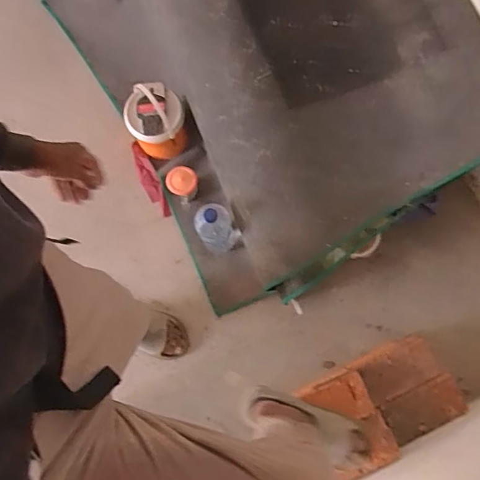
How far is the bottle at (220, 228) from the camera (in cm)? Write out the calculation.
Opposite edges: (202, 205), (230, 251)
True size ≈ 13.6 cm
Size in the image = √((230 − 202)² + (251 − 205)²) = 54 px
Focal length ≈ 460 px
Depth = focal length × true size ÷ size in the image = 460 × 13.6 ÷ 54 = 115.9 cm
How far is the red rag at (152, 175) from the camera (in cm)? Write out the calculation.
Opposite edges: (132, 143), (169, 216)
True size ≈ 24.2 cm
Size in the image = √((169 − 132)² + (216 − 143)²) = 82 px
Depth = focal length × true size ÷ size in the image = 460 × 24.2 ÷ 82 = 135.8 cm
